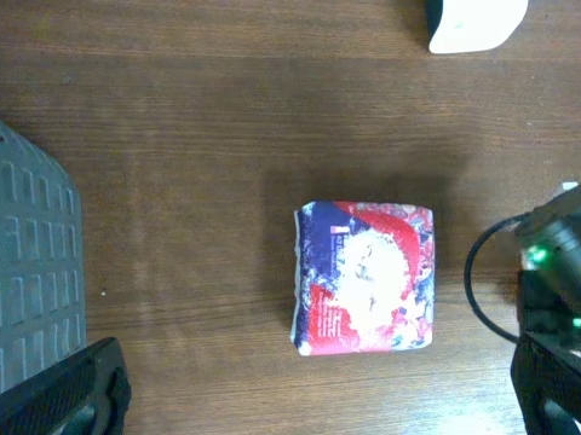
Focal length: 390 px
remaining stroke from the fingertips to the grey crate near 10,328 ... 11 cm
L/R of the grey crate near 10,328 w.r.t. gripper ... left
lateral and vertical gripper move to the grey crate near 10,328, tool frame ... 18 cm to the left / 9 cm down
